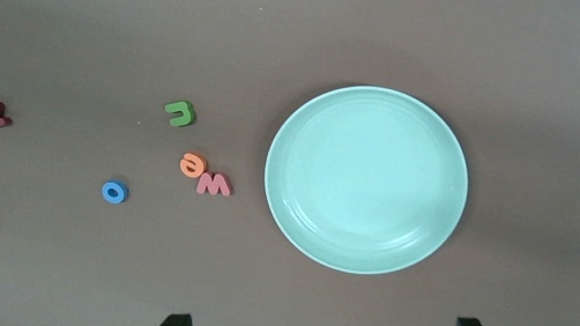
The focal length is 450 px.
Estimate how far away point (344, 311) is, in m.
0.523
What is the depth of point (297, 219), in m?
0.474
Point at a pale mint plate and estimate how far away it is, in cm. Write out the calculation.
Position in the image: (366, 169)
Opposite edges: (265, 180), (467, 180)
Span in pixels = 467 − 265 = 202 px
Physical span ≈ 19.8 cm
Depth = focal length × physical span ÷ span in pixels = 450 × 19.8 ÷ 202 = 44.1 cm
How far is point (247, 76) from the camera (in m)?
0.437
